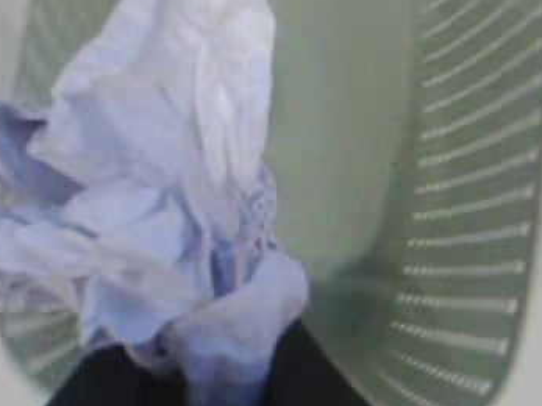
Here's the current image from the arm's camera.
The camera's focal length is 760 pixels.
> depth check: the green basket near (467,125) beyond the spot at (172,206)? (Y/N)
Y
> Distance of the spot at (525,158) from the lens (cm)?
24.7 cm
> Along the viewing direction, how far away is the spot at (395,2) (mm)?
323 mm
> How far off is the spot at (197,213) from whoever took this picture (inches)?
3.4 in
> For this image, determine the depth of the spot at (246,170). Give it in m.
0.091 m
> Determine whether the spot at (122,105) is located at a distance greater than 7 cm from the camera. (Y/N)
Y
